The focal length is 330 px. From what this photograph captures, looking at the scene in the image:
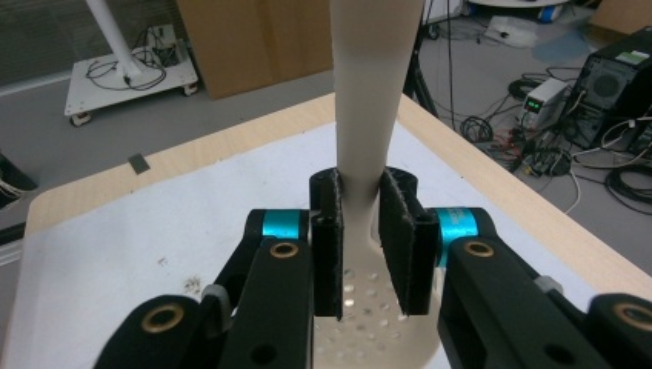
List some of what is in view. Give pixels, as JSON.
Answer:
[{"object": "pale handle", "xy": [375, 93]}]

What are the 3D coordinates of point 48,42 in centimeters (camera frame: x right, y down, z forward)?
(-172.2, -88.7, 206.0)

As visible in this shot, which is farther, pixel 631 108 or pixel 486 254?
pixel 631 108

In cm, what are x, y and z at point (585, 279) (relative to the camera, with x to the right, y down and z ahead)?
(26.1, 9.5, 33.2)

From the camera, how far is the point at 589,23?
2047mm

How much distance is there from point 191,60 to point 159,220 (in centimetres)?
197.6

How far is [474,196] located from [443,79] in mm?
1669

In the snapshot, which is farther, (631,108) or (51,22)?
(51,22)

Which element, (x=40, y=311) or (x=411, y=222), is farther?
(x=40, y=311)

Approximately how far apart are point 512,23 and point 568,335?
2716mm

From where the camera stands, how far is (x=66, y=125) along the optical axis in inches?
70.24

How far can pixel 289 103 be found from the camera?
1.804m

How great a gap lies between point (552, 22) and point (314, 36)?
1709 millimetres

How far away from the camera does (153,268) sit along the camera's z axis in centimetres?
35.9

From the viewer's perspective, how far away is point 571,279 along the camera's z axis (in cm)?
31.5

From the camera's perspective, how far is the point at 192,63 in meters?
2.057

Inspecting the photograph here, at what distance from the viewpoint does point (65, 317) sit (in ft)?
1.069

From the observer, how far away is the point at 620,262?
0.344 meters
